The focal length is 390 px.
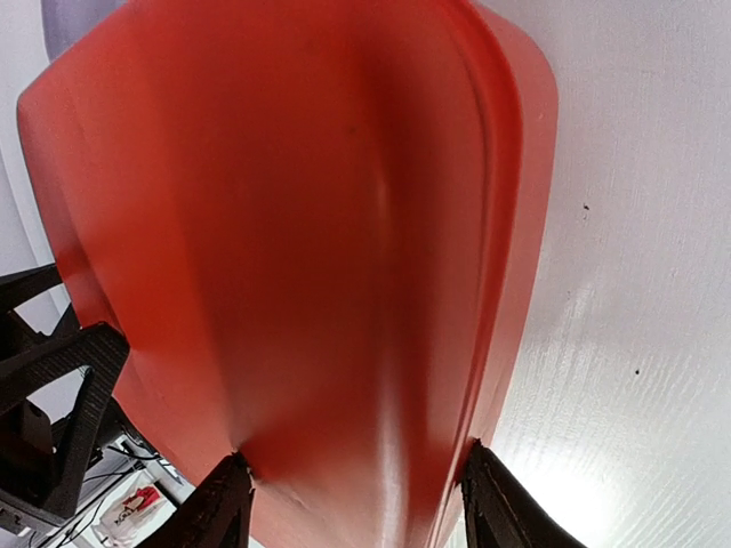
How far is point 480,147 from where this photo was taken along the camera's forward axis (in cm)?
7.1

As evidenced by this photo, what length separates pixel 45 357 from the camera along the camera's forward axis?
0.097 meters

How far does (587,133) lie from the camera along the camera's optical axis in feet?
0.239

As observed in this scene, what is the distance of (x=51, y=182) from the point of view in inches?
5.14

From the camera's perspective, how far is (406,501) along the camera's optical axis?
0.336 feet

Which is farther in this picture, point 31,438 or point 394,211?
point 31,438

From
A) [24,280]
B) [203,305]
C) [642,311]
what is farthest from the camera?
[24,280]

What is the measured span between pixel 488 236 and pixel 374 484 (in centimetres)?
7.7

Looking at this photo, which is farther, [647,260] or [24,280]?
[24,280]

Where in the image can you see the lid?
(297, 227)

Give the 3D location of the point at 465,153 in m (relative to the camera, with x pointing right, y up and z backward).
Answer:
(0.021, 0.023, -0.071)

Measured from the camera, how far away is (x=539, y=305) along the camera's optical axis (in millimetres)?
99

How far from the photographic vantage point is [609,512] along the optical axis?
116 mm

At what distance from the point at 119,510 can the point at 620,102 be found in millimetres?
1000

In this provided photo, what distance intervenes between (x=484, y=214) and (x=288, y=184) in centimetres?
4.2

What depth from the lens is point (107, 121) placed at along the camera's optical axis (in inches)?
3.92

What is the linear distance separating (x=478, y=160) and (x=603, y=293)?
0.051 metres

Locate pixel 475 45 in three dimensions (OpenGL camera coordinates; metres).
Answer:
(0.023, 0.045, -0.066)
